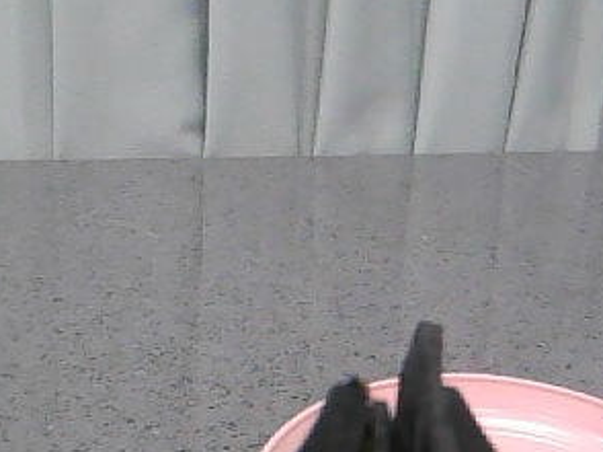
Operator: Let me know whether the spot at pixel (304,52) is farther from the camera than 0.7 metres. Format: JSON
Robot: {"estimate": true}
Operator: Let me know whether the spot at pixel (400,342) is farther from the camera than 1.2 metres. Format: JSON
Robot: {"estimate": false}
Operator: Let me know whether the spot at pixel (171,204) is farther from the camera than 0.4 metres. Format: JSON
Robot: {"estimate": true}
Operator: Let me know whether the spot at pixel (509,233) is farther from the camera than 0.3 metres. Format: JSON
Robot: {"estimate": true}
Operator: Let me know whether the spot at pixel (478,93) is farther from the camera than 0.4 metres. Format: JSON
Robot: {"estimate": true}
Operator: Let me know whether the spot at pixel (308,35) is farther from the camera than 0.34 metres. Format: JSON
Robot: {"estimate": true}
